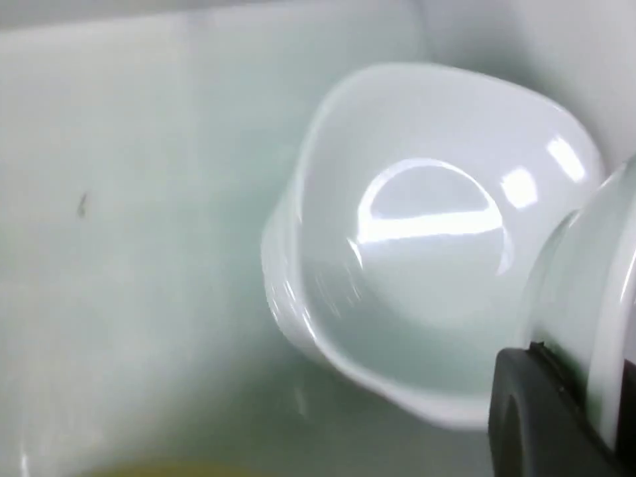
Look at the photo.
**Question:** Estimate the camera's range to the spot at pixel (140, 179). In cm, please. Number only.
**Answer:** 32.9

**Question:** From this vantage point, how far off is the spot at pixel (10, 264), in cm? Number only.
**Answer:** 30.7

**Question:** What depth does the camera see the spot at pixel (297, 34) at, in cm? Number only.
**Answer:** 36.2

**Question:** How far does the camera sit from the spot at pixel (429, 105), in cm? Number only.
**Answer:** 23.1

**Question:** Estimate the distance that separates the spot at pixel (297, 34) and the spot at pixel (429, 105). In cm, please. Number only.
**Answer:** 15.9

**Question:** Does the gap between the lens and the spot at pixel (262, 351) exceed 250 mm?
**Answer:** yes

